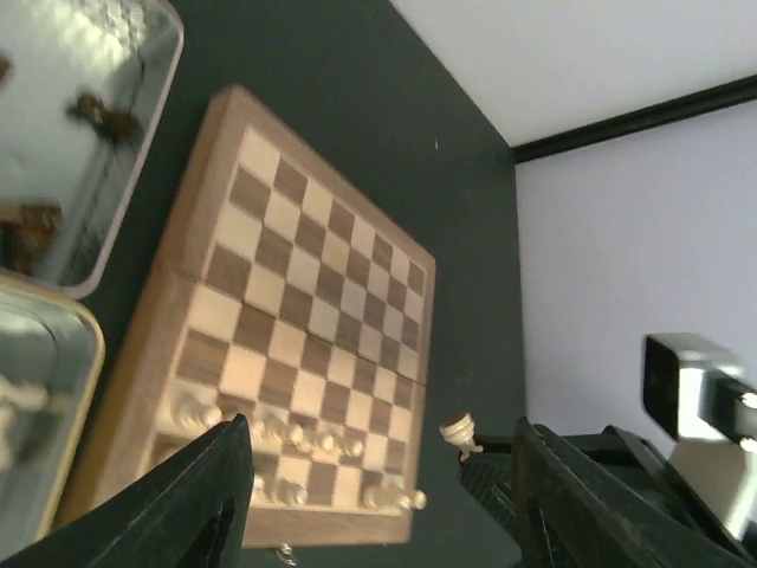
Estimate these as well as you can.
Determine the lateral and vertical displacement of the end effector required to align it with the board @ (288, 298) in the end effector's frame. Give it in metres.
0.070m to the left, 0.081m down
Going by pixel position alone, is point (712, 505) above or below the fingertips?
below
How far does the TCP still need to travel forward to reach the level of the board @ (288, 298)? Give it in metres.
0.224m
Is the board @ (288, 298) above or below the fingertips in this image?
above
